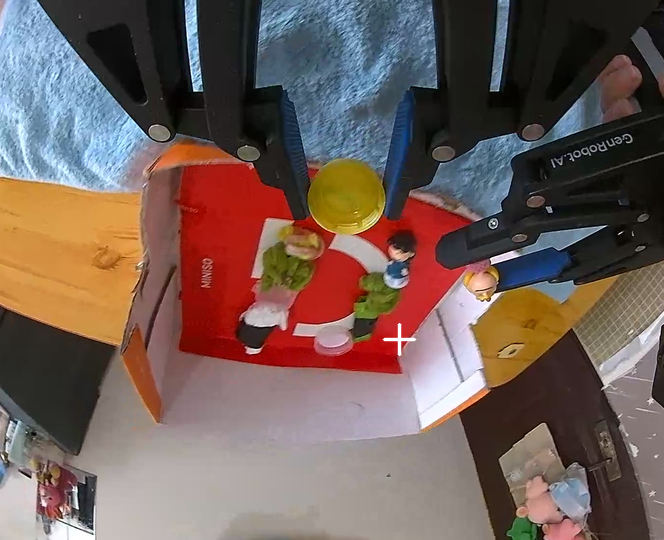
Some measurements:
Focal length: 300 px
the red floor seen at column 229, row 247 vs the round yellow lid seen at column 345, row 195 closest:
round yellow lid
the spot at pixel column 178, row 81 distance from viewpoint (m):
0.058
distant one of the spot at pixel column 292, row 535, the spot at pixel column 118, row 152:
spot at pixel column 292, row 535
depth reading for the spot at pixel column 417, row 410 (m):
0.282
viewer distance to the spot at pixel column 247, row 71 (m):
0.052
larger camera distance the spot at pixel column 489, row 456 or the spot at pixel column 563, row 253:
spot at pixel column 489, row 456
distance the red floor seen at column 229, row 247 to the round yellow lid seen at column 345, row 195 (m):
0.130
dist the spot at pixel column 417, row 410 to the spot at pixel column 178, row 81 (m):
0.323
